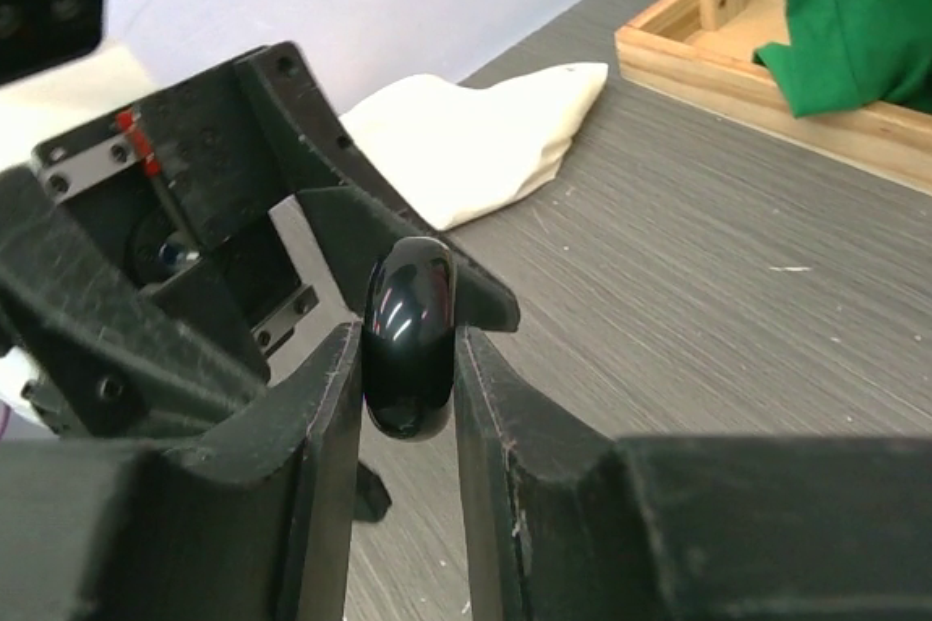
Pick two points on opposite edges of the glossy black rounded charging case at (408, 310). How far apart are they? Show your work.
True size: about 4.6 cm
Edge pixels: (405, 438), (411, 237)
Apparent size = sqrt((411 - 405)^2 + (438 - 237)^2) = 201 px
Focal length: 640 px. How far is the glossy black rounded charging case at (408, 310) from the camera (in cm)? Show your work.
Depth = focal length * true size / apparent size = 640 * 4.6 / 201 = 14.6 cm
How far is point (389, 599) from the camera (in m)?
0.380
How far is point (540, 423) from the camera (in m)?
0.087
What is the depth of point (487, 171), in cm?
55.9
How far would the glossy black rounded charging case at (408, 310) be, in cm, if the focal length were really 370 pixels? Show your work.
Depth = focal length * true size / apparent size = 370 * 4.6 / 201 = 8.5 cm
